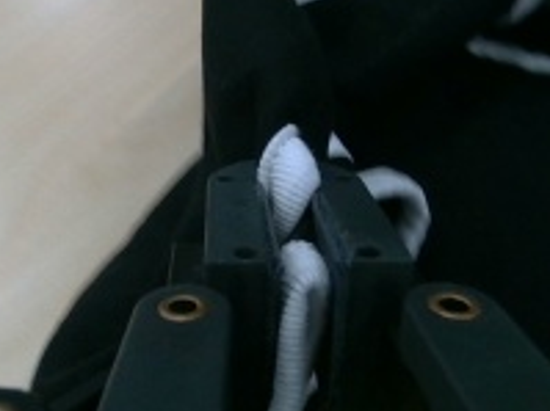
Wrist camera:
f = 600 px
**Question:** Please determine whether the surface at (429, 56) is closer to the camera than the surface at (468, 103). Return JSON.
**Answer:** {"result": true}

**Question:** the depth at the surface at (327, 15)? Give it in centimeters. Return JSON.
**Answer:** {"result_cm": 18.8}

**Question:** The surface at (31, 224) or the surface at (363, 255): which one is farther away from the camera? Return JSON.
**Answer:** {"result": "surface at (31, 224)"}

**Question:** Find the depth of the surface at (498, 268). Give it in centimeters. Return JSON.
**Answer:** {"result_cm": 19.0}

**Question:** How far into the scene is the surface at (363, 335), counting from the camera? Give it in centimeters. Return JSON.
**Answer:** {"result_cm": 8.5}

